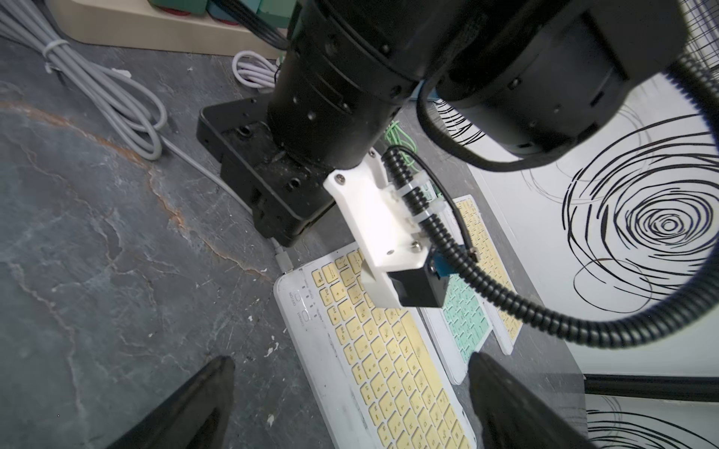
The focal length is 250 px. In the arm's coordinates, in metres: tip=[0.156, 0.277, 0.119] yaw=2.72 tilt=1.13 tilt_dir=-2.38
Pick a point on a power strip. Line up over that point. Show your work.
Power strip: pixel (131, 24)
Going straight down, the gripper lands at: (250, 371)
Error right in the image ≈ -0.139 m
Error up in the image ≈ 0.202 m
Image right, in the arm's axes = (cos(yaw), sin(yaw)) = (cos(2.72), sin(2.72)) = (-0.912, 0.409)
Image up, in the arm's axes = (-sin(yaw), cos(yaw)) = (-0.409, -0.912)
Move = error right × image right + error up × image up = -0.139 × (-0.912, 0.409) + 0.202 × (-0.409, -0.912) = (0.044, -0.241) m
Goal = tip + move = (0.156, 0.277) + (0.044, -0.241) = (0.200, 0.036) m
Distance to move = √(0.044² + (-0.241)²) = 0.245 m
Already lined up (within 0.02 m)? 0.245 ≥ 0.02, so no
